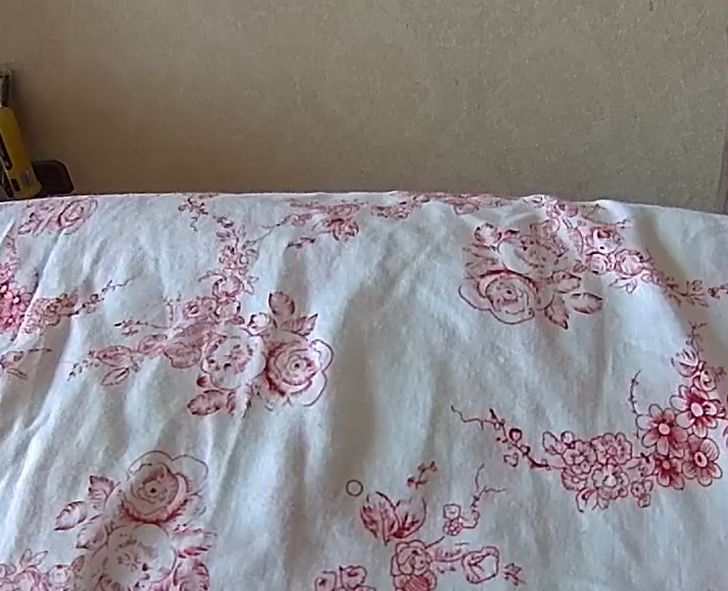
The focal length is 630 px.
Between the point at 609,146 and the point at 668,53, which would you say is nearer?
the point at 668,53

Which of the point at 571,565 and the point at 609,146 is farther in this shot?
the point at 609,146

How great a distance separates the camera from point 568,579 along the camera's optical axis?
0.107 meters

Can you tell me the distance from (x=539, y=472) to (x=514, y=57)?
53.4 cm

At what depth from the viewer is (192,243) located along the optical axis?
0.186 metres

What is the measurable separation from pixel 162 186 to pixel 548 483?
0.749 m

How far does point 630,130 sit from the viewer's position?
1.916ft

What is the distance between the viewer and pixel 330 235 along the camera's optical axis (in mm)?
178

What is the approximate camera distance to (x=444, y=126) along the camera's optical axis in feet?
2.105

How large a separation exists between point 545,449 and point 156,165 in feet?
2.407

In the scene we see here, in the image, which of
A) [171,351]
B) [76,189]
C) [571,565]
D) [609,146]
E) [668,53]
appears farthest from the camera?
[76,189]

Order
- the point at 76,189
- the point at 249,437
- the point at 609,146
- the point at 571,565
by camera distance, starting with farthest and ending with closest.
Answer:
the point at 76,189, the point at 609,146, the point at 249,437, the point at 571,565

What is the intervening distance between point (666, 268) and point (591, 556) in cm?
8.5

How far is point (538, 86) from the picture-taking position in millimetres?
584

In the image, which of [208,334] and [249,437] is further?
[208,334]

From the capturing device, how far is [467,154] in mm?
658

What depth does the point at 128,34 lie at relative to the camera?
0.644m

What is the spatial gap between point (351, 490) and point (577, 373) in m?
0.059

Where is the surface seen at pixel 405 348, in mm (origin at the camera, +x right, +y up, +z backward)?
(10, -12, -147)

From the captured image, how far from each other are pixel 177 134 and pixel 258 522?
2.244 ft

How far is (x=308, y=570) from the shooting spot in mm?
112

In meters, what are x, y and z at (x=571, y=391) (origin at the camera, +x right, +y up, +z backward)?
(0.047, -0.021, -0.137)

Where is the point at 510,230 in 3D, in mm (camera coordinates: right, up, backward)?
(40, 19, -172)
